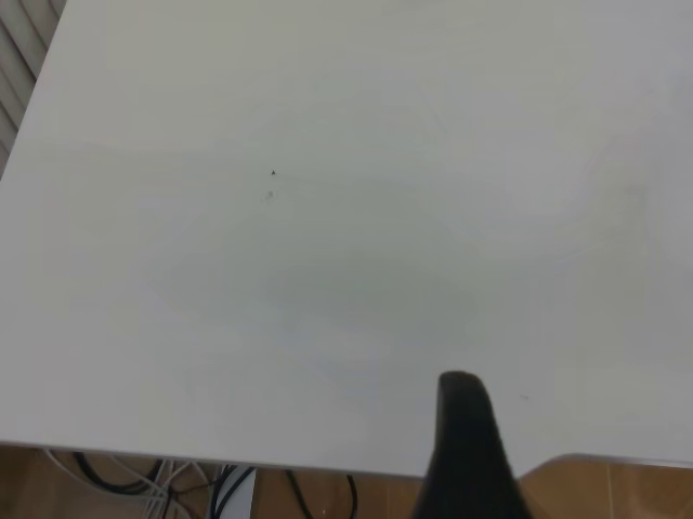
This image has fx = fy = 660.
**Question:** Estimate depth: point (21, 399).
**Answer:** about 481 millimetres

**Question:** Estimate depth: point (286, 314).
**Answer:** about 512 millimetres

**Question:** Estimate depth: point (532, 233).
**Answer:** about 548 millimetres

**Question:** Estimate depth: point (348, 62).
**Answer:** about 627 millimetres

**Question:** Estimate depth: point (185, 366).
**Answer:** about 493 millimetres

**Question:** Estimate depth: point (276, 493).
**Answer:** about 1656 millimetres

